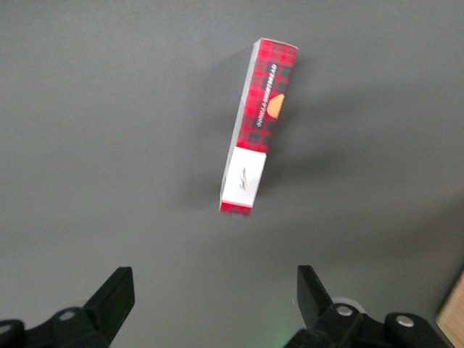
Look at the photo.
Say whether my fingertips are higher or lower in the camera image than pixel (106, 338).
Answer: higher
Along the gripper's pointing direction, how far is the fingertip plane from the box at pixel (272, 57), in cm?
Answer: 16 centimetres
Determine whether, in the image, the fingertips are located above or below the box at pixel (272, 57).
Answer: below
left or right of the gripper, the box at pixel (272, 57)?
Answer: right
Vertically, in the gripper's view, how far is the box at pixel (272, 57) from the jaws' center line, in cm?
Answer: 15 centimetres up
